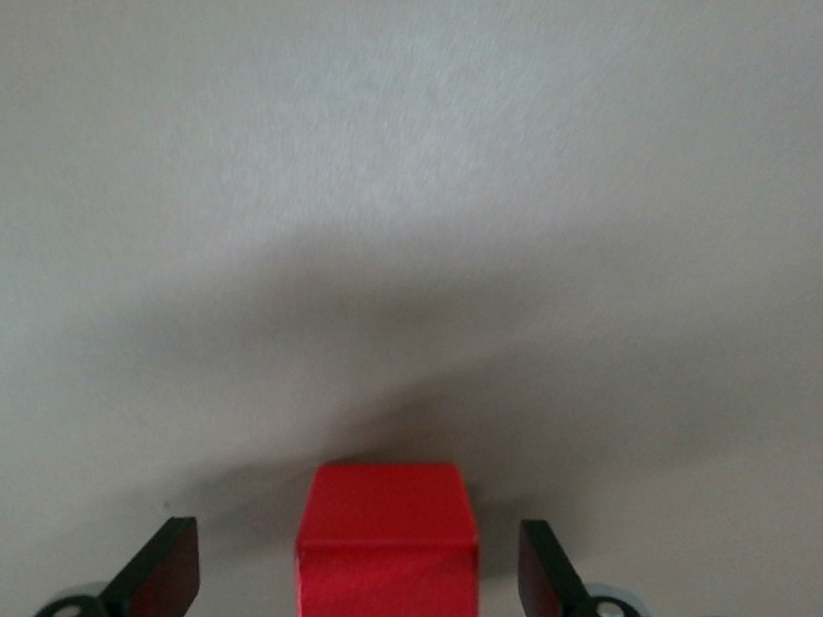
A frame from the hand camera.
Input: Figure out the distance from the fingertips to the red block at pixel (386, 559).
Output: Approximately 29 millimetres.
